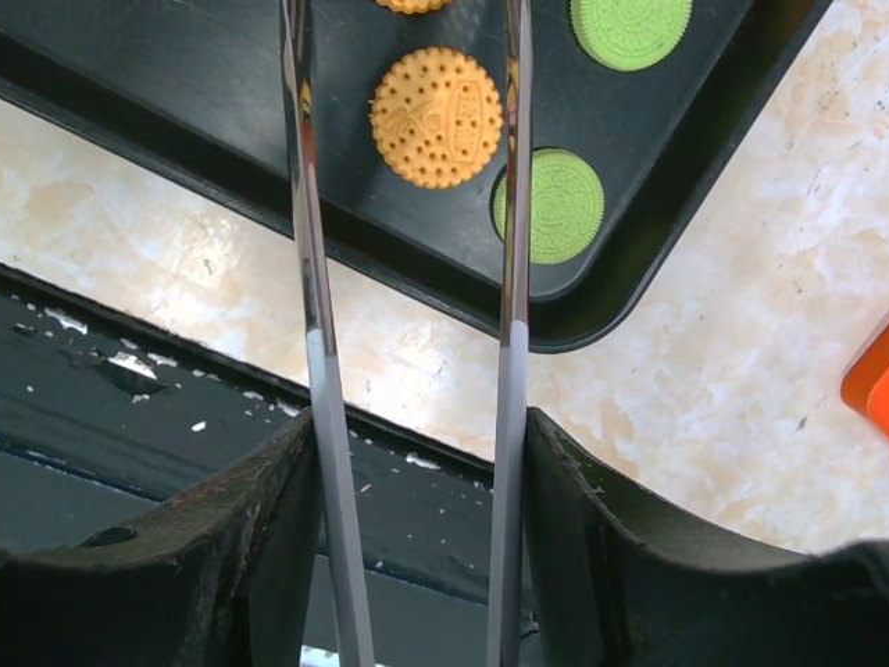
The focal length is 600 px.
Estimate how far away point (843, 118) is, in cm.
25.7
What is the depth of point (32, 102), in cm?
18.2
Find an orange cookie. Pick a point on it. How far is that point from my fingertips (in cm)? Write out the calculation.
Where the fingertips would meet: at (424, 420), depth ≈ 14.9 cm
Orange cookie: at (436, 117), depth ≈ 21.6 cm
Ahead = object depth − fingertip depth = 21.6 − 14.9 = 6.7 cm
Right of the fingertips ≈ 0.2 cm
Down from the fingertips ≈ -9.9 cm
Straight-line distance = √(ahead² + right² + down²) = √(6.7² + 0.2² + (-9.9)²) = 12.0 cm
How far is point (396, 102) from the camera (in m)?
0.21
